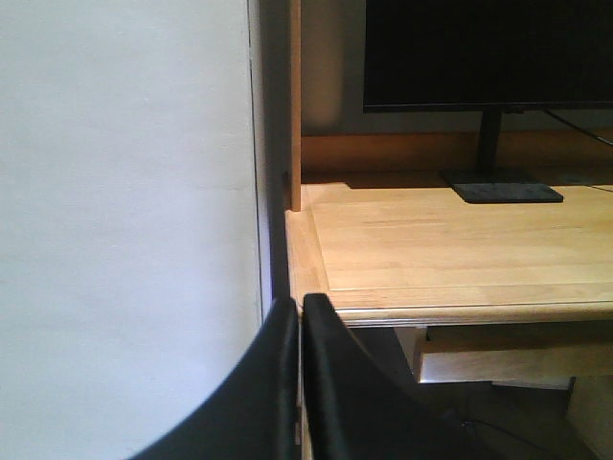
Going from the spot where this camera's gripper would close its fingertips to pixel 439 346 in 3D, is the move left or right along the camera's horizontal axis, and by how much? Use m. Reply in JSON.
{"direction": "right", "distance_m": 0.169}

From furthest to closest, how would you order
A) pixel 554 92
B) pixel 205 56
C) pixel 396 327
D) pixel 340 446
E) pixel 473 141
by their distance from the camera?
pixel 473 141 → pixel 554 92 → pixel 205 56 → pixel 396 327 → pixel 340 446

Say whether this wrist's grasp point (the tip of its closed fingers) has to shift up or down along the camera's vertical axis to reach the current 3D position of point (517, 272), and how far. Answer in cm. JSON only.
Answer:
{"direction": "down", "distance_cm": 5.1}

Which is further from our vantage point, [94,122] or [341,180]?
[341,180]

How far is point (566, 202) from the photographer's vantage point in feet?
2.723

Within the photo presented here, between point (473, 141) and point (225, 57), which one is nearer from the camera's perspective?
point (225, 57)

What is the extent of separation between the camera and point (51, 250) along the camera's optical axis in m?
0.811

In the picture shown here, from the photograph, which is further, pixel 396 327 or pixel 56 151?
pixel 56 151

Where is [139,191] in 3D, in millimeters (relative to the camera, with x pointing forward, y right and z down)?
(777, -257, -29)

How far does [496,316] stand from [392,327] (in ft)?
0.385

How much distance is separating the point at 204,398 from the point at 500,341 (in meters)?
0.601

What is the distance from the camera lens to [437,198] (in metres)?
0.850

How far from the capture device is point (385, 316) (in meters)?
0.529

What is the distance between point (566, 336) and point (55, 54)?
2.573ft

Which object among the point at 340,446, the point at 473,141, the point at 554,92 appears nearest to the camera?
the point at 340,446

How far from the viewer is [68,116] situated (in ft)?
2.396

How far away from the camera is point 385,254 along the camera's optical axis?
65.4 centimetres

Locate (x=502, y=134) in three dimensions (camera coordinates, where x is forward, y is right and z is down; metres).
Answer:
(1.023, 0.437, -0.159)

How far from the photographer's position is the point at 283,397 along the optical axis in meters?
0.074

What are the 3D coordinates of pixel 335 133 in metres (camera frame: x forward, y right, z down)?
(1.033, 0.083, -0.164)

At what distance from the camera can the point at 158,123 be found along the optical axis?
0.737 metres

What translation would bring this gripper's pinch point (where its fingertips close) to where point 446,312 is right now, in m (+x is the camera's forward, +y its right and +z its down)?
(0.413, 0.166, 0.086)

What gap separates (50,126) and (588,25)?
34.95 inches

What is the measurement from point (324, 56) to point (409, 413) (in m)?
0.977

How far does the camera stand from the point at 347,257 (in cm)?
64.9

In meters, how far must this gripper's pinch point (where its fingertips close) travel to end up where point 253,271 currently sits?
0.726

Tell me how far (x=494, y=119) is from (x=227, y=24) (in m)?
0.542
